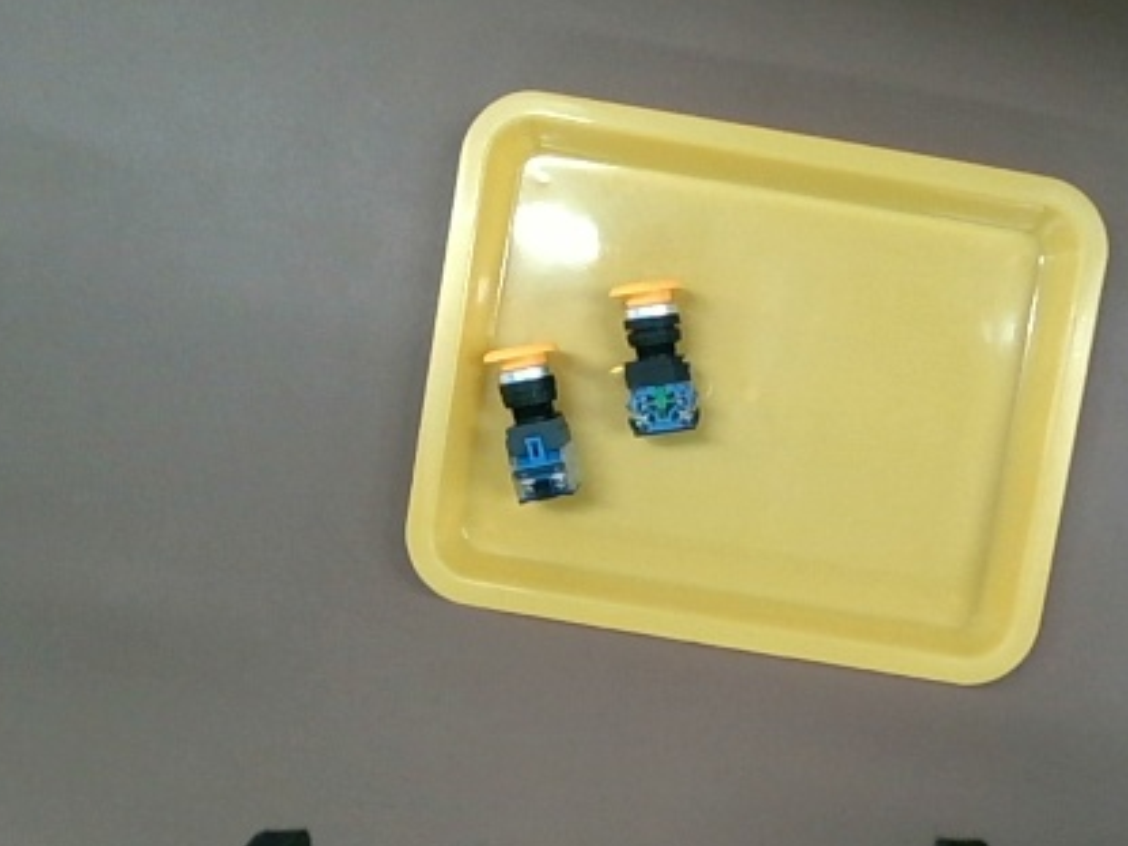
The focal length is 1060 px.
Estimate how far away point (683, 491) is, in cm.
57.1
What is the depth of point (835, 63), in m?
0.556
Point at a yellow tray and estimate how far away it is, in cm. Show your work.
Location: (887, 308)
Opposite edges: (436, 337), (1071, 443)
Apparent span = sqrt((1071 - 436)**2 + (443 - 337)**2) = 644 px
Physical span ~ 33.4 cm
Depth = focal length * physical span / apparent span = 1060 * 33.4 / 644 = 55.0 cm
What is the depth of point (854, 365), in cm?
56.6
